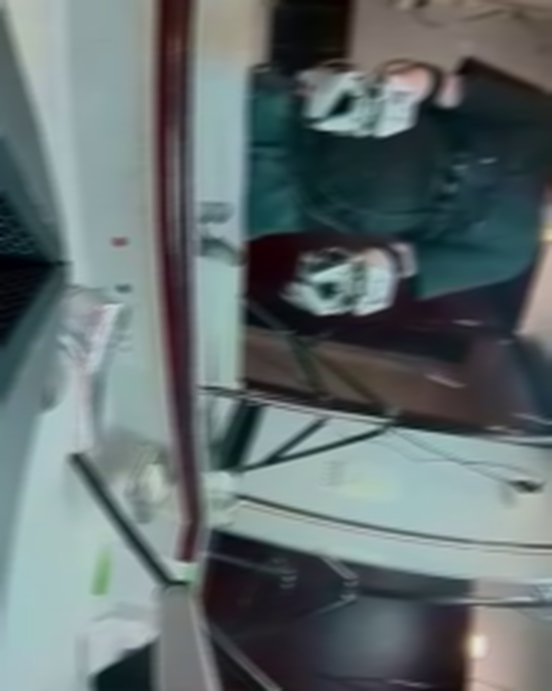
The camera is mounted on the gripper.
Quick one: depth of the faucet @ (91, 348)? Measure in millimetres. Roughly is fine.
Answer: It's roughly 295mm from the lens.
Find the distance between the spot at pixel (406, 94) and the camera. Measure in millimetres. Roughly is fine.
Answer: The depth is 545mm.
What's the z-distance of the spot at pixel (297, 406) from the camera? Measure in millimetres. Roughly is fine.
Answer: Roughly 735mm from the viewpoint.
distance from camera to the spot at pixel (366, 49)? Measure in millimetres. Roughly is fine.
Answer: The spot at pixel (366, 49) sits about 1690mm away.
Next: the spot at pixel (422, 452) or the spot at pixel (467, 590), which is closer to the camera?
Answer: It's the spot at pixel (467, 590).
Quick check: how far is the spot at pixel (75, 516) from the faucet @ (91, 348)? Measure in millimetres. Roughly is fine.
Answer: Estimated: 335mm.
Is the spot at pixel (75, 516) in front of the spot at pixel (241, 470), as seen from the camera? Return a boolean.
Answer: true
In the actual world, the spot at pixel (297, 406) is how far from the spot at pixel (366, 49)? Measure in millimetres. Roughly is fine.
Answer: It comes to 1927mm.
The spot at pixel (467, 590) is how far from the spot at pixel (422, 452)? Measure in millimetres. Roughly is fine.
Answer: Around 391mm.
